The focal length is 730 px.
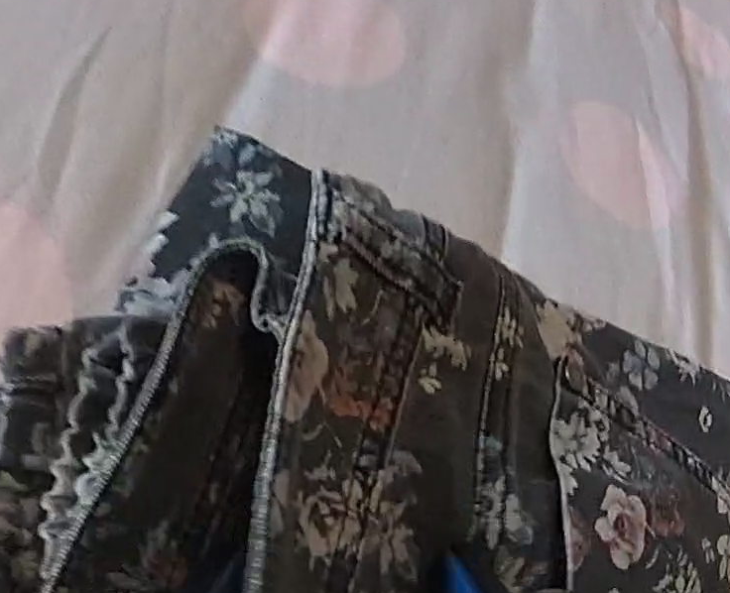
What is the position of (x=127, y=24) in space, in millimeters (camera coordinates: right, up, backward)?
(-87, 103, -255)

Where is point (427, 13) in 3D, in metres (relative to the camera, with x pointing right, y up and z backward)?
(0.029, 0.131, -0.326)

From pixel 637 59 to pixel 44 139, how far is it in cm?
31.8

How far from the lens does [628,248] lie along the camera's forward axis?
12.48 inches

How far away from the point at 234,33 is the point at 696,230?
0.778 feet

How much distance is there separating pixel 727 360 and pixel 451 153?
162 millimetres

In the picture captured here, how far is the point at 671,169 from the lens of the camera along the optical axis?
359 millimetres

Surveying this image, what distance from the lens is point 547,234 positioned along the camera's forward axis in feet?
0.976

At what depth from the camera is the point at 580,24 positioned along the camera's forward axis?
379 millimetres

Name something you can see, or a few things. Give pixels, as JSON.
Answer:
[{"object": "floral garment", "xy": [383, 431]}]

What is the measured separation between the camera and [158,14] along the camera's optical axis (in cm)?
26.3

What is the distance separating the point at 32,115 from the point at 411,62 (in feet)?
0.514

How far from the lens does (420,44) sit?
1.030 ft

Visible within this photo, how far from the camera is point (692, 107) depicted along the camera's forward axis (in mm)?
397

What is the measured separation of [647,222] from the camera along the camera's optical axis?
33.1cm
